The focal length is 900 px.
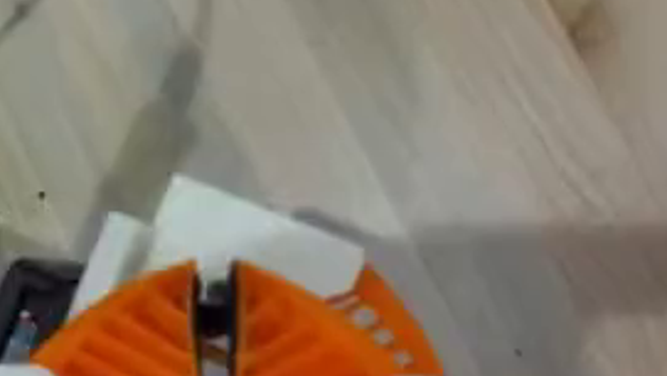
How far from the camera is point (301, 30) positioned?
0.397 metres

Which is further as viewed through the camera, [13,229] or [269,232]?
[13,229]

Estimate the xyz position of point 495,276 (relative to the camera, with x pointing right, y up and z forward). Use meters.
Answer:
(0.065, -0.037, 0.381)

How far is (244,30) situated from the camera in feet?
1.310

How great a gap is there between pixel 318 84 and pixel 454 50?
57mm

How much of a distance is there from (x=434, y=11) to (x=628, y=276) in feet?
0.437

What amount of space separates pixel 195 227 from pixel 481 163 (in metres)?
0.189

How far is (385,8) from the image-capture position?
1.292 feet

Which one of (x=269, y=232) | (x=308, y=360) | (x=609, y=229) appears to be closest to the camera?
(x=308, y=360)

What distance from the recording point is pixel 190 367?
6.18 inches

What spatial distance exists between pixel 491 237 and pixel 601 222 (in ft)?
0.139

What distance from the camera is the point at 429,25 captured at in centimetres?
39.1

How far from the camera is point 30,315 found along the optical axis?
0.679 ft

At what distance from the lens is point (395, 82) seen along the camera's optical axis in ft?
1.282

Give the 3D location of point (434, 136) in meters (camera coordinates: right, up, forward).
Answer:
(0.041, 0.021, 0.388)

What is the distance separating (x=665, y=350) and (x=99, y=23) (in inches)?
10.88

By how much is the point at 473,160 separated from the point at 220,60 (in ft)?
0.385

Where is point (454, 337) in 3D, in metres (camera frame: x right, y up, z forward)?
(0.049, -0.063, 0.381)

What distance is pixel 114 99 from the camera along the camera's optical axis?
404 millimetres

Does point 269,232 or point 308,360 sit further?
point 269,232

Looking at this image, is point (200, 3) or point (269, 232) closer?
point (269, 232)

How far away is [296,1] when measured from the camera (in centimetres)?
39.8

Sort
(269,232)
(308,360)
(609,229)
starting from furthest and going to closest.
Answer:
(609,229), (269,232), (308,360)
